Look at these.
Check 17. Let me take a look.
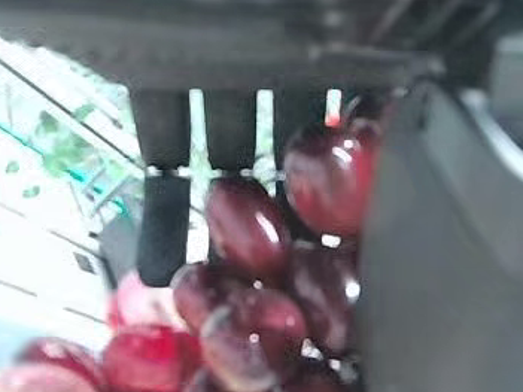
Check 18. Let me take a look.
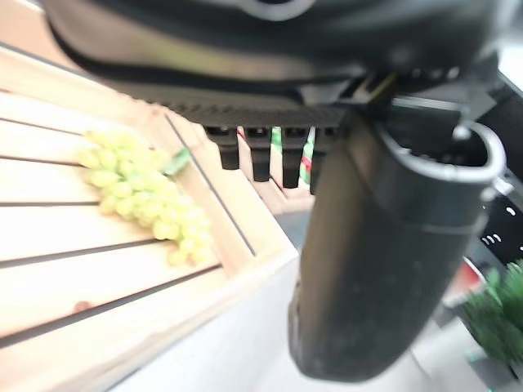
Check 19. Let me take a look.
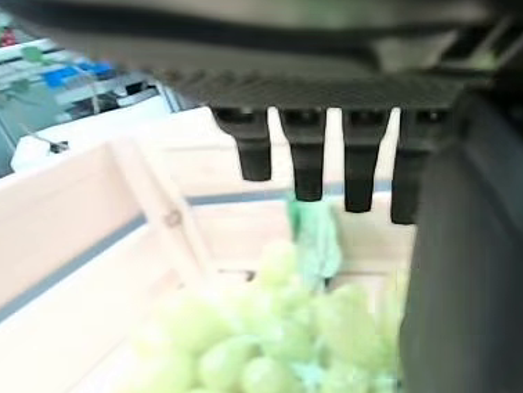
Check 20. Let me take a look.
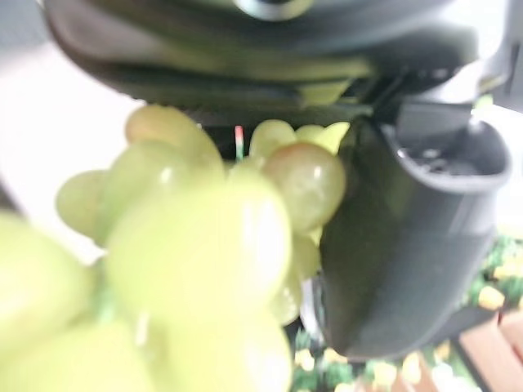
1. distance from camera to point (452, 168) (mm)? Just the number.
49
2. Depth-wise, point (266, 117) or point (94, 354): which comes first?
point (94, 354)
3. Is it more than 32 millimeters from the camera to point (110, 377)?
yes
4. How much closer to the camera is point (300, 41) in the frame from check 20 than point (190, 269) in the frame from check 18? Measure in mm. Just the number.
328
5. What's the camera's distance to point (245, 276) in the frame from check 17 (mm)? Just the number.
102
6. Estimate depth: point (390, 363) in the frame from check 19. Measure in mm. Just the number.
143
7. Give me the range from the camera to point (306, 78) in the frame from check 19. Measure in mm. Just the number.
65
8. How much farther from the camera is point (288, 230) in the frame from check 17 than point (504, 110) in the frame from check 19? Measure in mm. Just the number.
56
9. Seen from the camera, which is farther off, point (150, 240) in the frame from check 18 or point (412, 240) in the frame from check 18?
point (150, 240) in the frame from check 18
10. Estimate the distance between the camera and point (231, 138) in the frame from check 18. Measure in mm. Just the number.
115
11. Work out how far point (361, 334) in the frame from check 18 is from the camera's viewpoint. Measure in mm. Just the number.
70
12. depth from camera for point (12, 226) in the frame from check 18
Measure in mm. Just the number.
255
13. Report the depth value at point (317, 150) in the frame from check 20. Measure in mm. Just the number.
61
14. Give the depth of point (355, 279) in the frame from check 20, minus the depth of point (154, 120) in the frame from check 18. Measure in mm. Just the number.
-425
